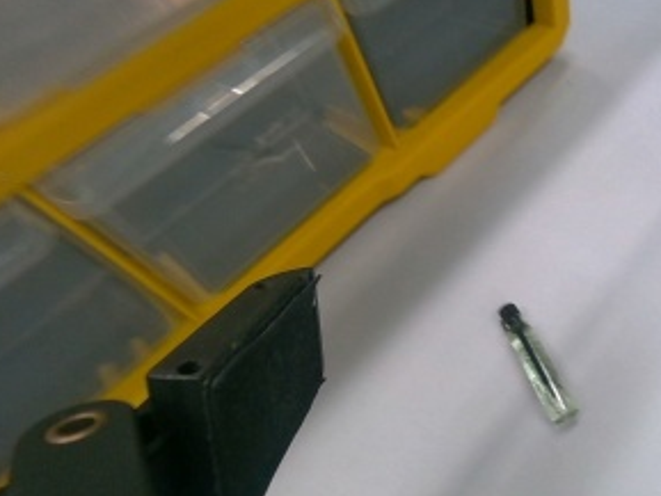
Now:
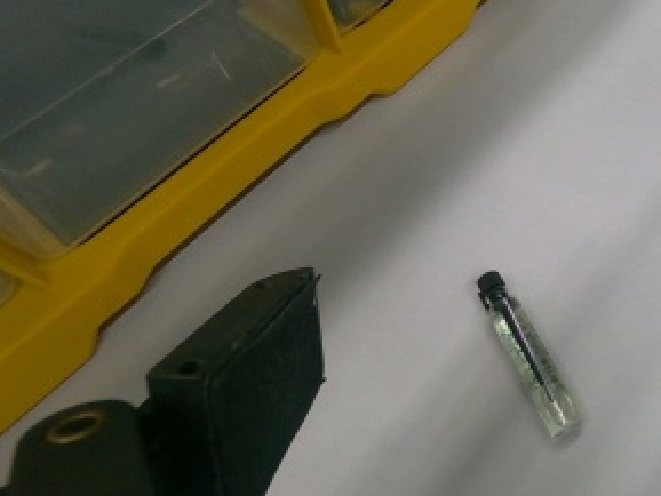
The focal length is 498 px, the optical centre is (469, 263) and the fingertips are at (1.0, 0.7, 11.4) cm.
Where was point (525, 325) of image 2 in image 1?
[535, 342]
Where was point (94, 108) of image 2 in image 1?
[230, 197]
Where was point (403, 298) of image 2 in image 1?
[443, 326]
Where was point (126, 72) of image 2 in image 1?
[246, 171]
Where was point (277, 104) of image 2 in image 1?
[351, 187]
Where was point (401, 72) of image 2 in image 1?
[443, 158]
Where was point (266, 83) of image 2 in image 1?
[343, 173]
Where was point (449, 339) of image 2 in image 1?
[476, 356]
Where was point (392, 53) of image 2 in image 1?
[435, 146]
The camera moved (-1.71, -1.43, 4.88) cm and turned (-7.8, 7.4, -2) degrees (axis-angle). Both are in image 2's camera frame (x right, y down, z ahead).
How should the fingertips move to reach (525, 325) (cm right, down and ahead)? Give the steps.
Same point in image 1: (535, 342)
Lens distortion: small
Without the rotation = (535, 342) rotated by (7.8, -7.4, 2) degrees = (468, 274)
Shift in x = 468 - 525 = -57 px
Pixels from centre = 468 - 469 = -1 px
Depth = (focal length * move right - pixels from centre * move ahead) / shift = (498 * (-1.71) - (-1) * 4.88) / (-57) = (-851.58 - (-4.88)) / (-57) = -846.7 / (-57) = 14.9 cm
Right of the camera = (x - centre x) * depth / focal length = (525 - 469) * 14.9 / 498 = 1.7 cm
Down from the camera = (y - centre y) * depth / focal length = (325 - 263) * 14.9 / 498 = 1.9 cm
From the fingertips = (right, down, depth) - fingertips = (1.7, 1.9, 14.9) - (1.0, 0.7, 11.4) = (0.7, 1.2, 3.5) cm
If I closed now, would that point be between the fingertips? no
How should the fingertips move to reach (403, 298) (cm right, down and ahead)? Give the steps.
Same point in image 1: (443, 326)
Lens distortion: small
Without the rotation = (443, 326) rotated by (7.8, -7.4, 2) degrees = (377, 256)
Shift in y = 256 - 298 = -42 px
Pixels from centre = 256 - 263 = -7 px
Depth = (focal length * move down - pixels from centre * move ahead) / shift = (498 * (-1.43) - (-7) * 4.88) / (-42) = (-712.14 - (-34.16)) / (-42) = -677.98 / (-42) = 16.1 cm
Right of the camera = (x - centre x) * depth / focal length = (403 - 469) * 16.1 / 498 = -2.1 cm
Down from the camera = (y - centre y) * depth / focal length = (298 - 263) * 16.1 / 498 = 1.1 cm
From the fingertips = (right, down, depth) - fingertips = (-2.1, 1.1, 16.1) - (1.0, 0.7, 11.4) = (-3.1, 0.4, 4.7) cm
If I closed now, would that point be between the fingertips? no
